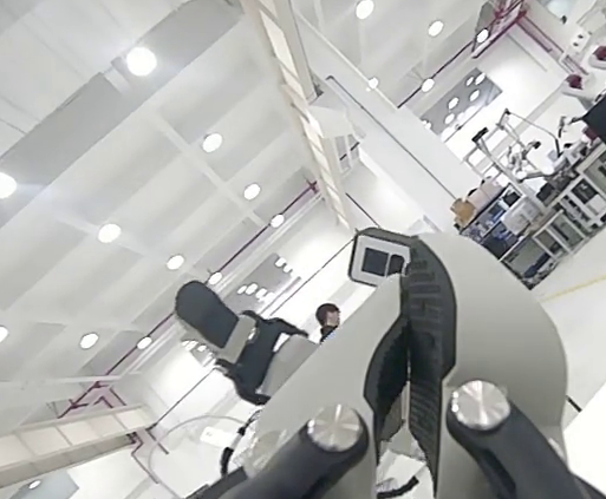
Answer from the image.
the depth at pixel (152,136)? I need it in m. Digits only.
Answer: 5.033
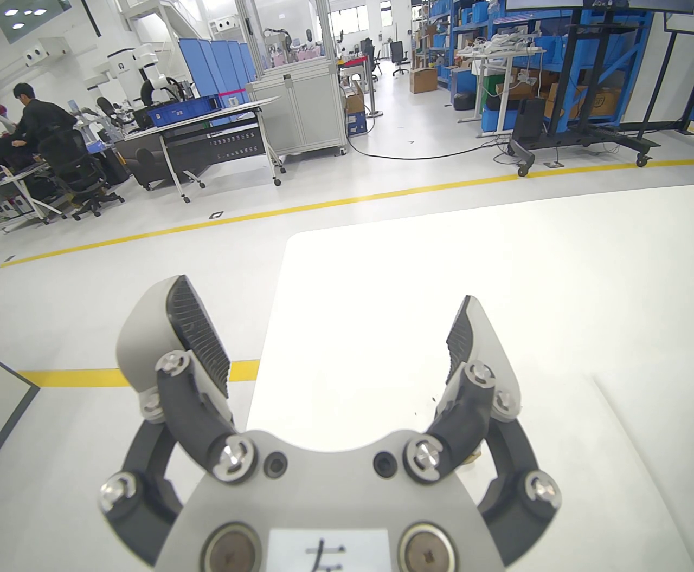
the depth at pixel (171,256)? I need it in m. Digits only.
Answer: 2.010
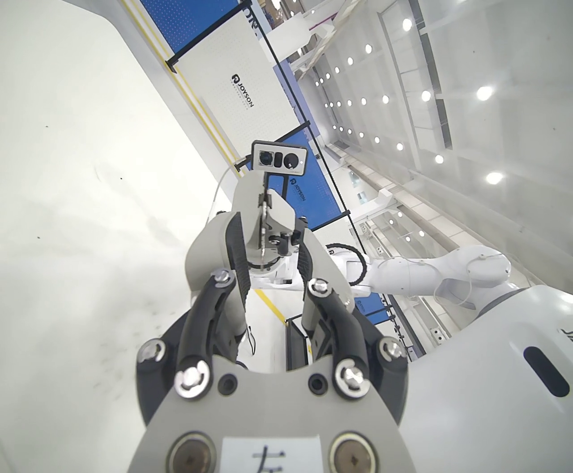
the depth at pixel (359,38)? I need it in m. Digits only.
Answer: 7.493
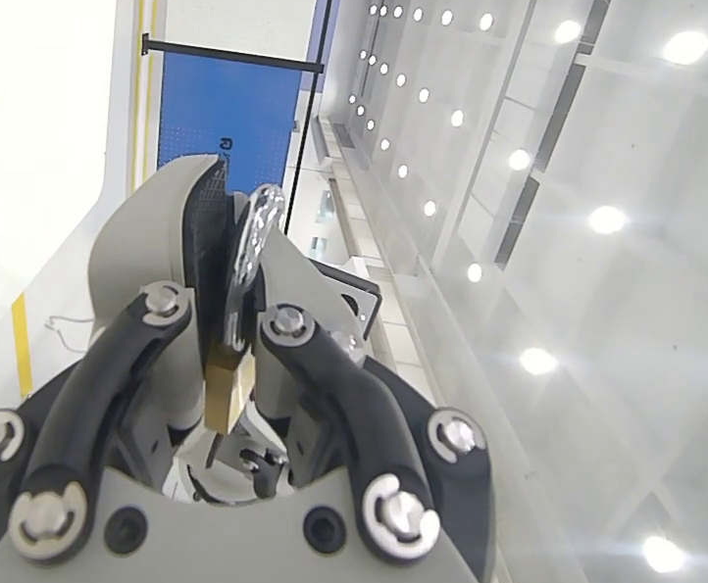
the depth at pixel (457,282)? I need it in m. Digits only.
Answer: 10.004
